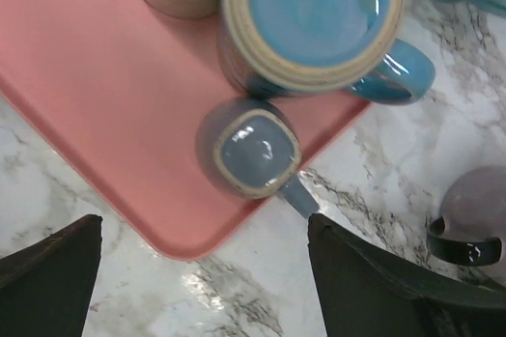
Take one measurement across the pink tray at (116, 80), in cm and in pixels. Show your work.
Physical size ≈ 12.1 cm
Edges: (31, 124), (148, 7)
Apparent size = √((148 − 31)² + (124 − 7)²) = 165 px
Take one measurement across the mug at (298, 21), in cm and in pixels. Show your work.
Physical size ≈ 7.9 cm
Edges: (222, 21), (399, 21)
Apparent size = 399 − 222 = 177 px
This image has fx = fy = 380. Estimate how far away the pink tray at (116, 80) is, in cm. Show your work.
Depth = focal length × physical size / apparent size = 380 × 12.1 / 165 = 27.9 cm
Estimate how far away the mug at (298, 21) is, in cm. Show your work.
Depth = focal length × physical size / apparent size = 380 × 7.9 / 177 = 17.0 cm
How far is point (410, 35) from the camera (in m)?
0.284
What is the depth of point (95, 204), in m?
0.293
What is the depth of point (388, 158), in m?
0.296
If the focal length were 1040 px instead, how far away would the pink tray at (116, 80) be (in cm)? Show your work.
Depth = focal length × physical size / apparent size = 1040 × 12.1 / 165 = 76.3 cm
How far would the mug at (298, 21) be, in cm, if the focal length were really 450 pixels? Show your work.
Depth = focal length × physical size / apparent size = 450 × 7.9 / 177 = 20.1 cm
